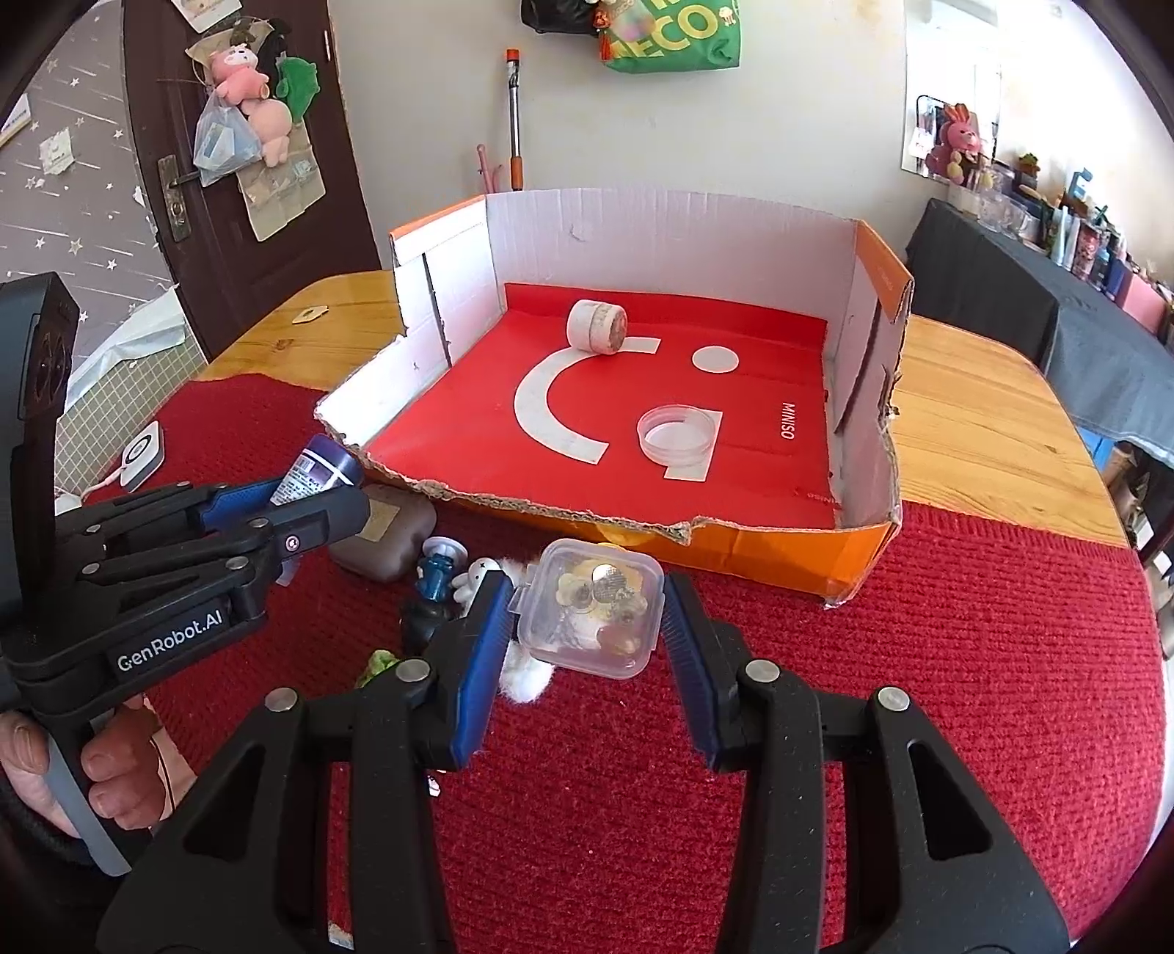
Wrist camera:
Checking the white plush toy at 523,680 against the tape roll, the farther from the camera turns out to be the tape roll.
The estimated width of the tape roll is 4 centimeters.
